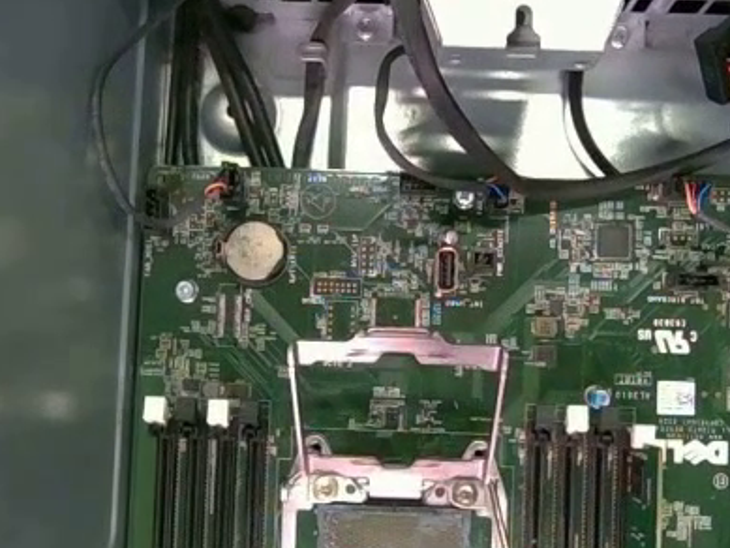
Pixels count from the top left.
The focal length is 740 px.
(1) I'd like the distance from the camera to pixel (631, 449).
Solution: Roughly 23.4 centimeters.
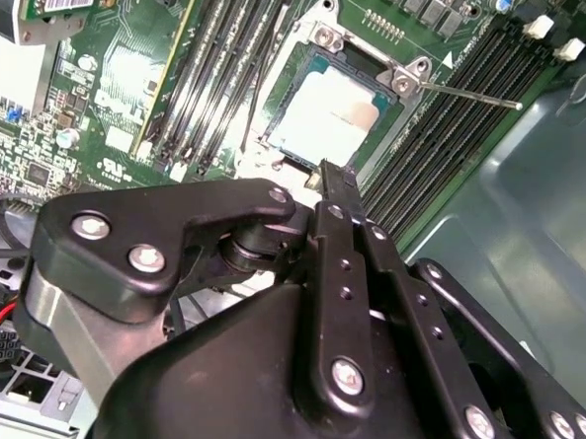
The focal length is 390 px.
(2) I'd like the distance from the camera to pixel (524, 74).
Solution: Roughly 19.2 centimeters.
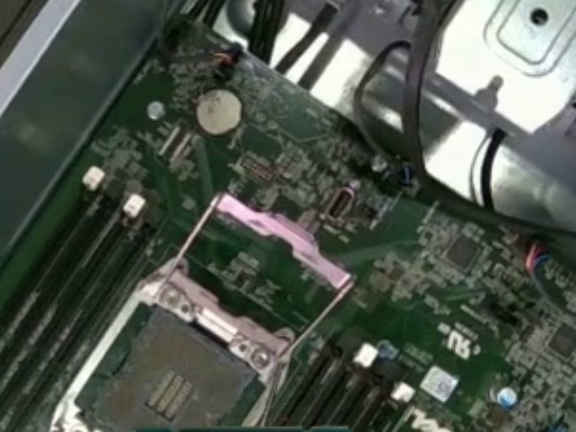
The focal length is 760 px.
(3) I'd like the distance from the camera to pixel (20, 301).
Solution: Roughly 31.7 centimeters.
